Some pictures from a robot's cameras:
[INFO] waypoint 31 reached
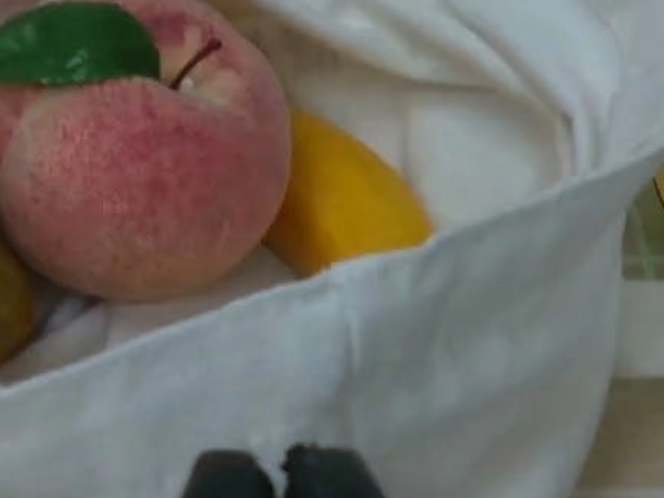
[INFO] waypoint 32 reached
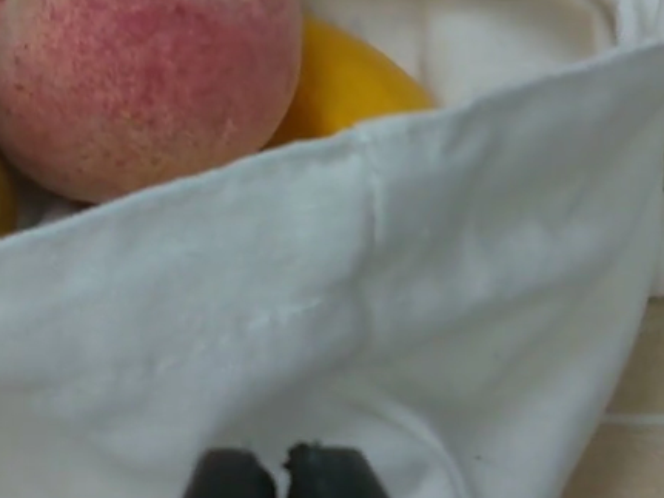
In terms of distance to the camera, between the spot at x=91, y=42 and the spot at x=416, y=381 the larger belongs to the spot at x=91, y=42.
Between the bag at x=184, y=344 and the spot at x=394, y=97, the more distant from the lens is the spot at x=394, y=97.
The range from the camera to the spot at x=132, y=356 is 20 centimeters.
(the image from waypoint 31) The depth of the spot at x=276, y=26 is 35 centimeters.
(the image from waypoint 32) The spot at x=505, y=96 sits 20 centimeters from the camera.
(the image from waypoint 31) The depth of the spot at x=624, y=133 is 28 centimeters.
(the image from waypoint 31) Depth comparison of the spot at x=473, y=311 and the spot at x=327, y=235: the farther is the spot at x=327, y=235.
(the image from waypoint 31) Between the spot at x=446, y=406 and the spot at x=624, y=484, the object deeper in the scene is the spot at x=624, y=484.
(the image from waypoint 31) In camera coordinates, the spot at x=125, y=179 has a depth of 31 centimeters.
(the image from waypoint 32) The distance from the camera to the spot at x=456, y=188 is 21 centimeters.
